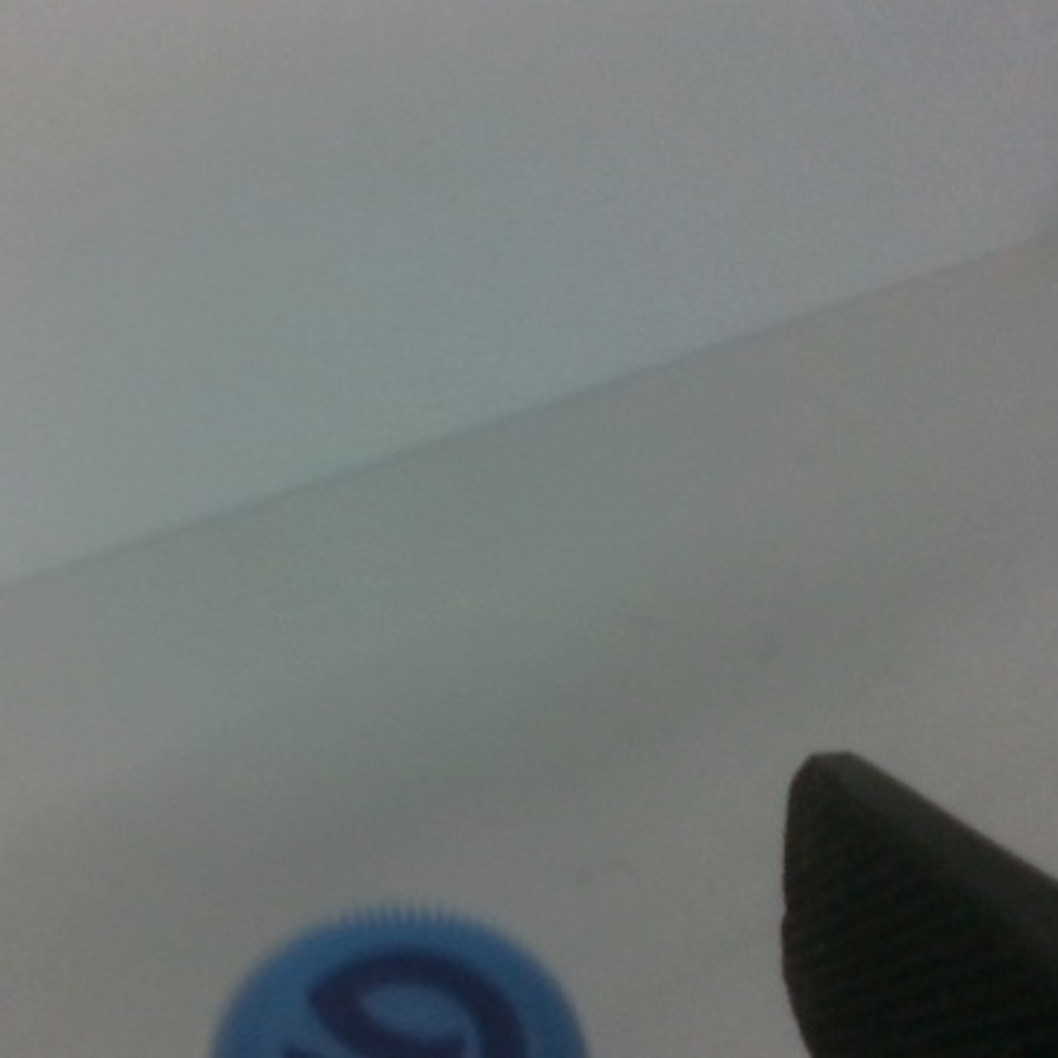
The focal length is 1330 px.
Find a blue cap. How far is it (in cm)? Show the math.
Pixel: (398, 983)
Opposite edges: (248, 984), (553, 984)
Size in the image = 553 - 248 = 305 px
Real size ≈ 7.6 cm
Depth = focal length × real size / size in the image = 1330 × 7.6 / 305 = 33.1 cm
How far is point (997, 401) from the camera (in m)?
0.60
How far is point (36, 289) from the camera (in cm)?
41.6
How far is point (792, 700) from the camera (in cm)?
42.3
